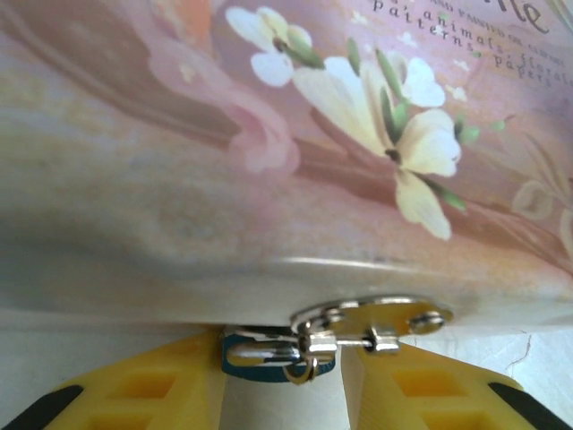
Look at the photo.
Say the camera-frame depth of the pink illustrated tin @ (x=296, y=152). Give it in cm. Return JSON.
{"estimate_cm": 5.7}
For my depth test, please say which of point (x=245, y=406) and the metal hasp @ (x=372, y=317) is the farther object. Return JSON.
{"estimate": "point (x=245, y=406)"}
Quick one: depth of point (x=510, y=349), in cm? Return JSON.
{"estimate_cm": 16.2}
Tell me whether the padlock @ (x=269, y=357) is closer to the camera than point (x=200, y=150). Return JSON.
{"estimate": false}
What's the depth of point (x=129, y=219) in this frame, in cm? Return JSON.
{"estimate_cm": 4.6}
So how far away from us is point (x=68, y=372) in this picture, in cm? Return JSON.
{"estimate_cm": 8.9}
